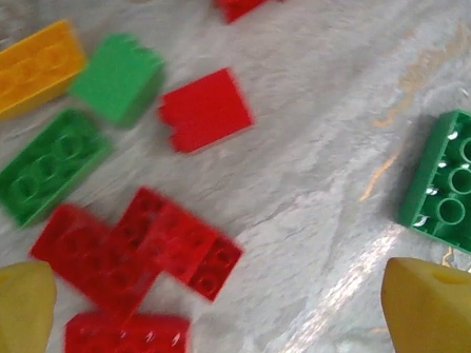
If this image were shown on a transparent display and viewed from its front, is the small green plastic brick at (450,196) to the right or left of the small green lego at (119,82)? Answer: Right.
From the camera's view, the space between the small green plastic brick at (450,196) and the small green lego at (119,82) lies on which side of the small green lego at (119,82), left or right? Answer: Right.
Trimming the image upward from its lower edge, which of the small green plastic brick at (450,196) or the small green lego at (119,82) is the last to be trimmed off? Answer: The small green lego.
